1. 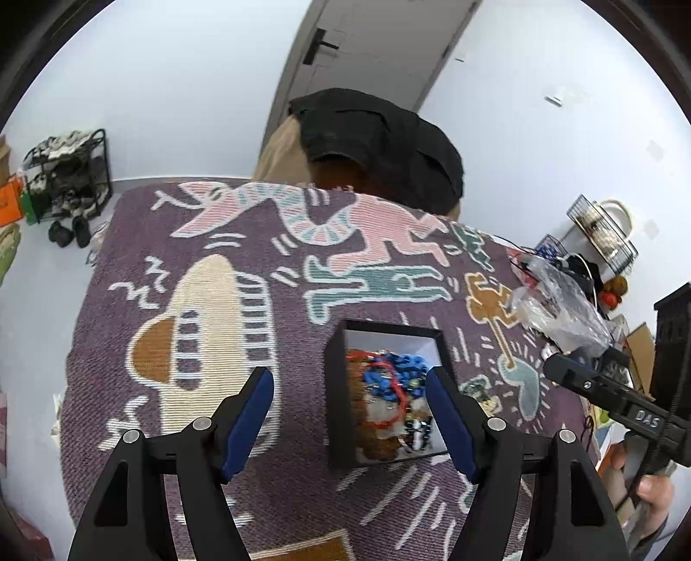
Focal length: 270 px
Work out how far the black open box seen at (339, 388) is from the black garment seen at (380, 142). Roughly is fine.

55 centimeters

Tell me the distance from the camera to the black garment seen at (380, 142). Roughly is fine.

53 centimeters

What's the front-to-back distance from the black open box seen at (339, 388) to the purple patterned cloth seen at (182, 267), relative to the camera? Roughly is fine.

5 centimeters

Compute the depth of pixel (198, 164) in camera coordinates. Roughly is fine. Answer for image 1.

128 centimeters

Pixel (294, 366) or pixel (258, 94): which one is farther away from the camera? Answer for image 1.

pixel (258, 94)

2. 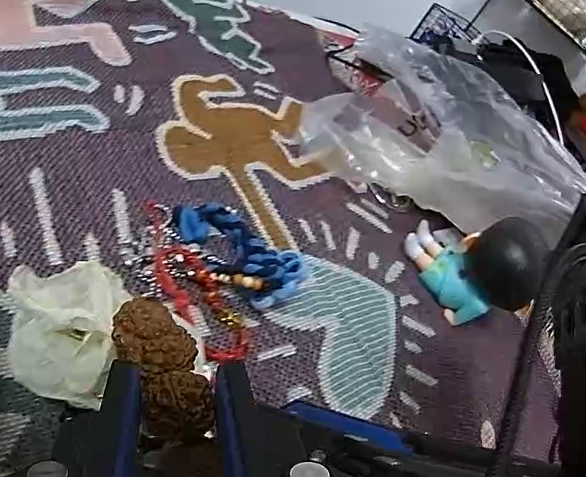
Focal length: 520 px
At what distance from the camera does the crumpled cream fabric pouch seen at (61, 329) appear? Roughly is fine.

18 centimeters

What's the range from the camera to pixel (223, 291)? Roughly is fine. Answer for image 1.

25 centimeters

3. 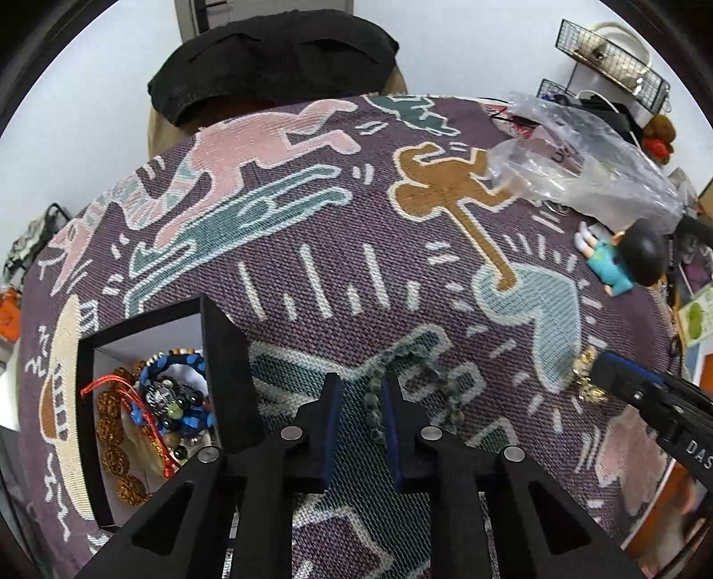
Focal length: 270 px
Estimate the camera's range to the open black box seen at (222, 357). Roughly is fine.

12 centimeters

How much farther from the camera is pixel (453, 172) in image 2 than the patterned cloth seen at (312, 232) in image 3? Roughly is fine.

16 centimeters

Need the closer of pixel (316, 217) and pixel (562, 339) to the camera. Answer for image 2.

pixel (562, 339)

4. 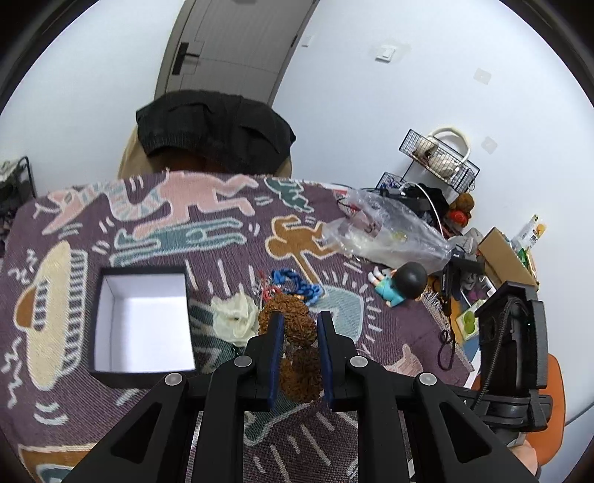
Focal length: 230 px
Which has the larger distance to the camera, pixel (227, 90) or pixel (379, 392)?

pixel (227, 90)

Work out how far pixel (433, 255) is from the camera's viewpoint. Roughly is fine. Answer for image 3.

20 centimeters

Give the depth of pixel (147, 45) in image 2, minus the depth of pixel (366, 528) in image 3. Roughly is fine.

26 centimeters

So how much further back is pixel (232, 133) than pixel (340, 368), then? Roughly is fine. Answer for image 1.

101 centimeters

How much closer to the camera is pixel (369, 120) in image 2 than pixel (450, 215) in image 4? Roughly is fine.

21 centimeters

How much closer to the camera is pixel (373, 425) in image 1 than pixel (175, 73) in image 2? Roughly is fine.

19 centimeters

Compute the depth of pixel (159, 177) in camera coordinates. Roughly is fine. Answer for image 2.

30 centimeters

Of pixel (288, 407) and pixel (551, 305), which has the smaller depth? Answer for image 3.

pixel (288, 407)

